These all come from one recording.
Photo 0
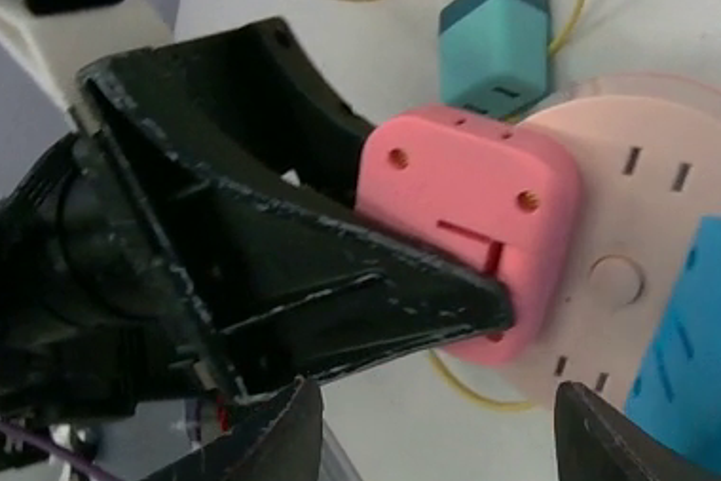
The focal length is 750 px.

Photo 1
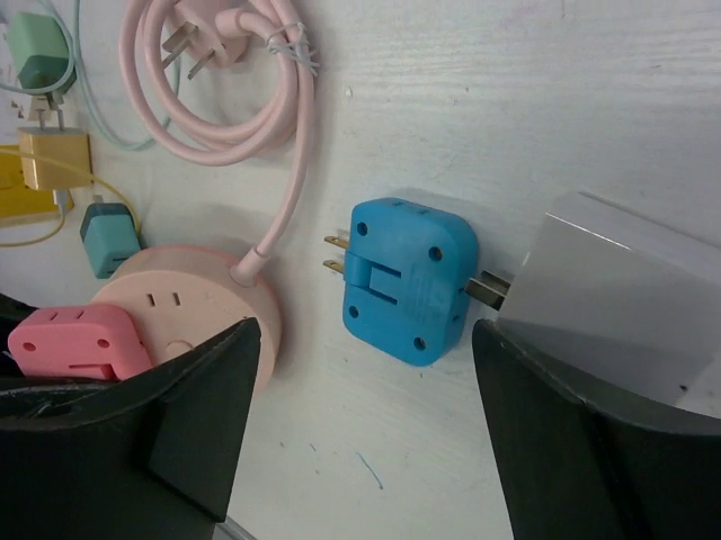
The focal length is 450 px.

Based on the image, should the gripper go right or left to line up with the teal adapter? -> left
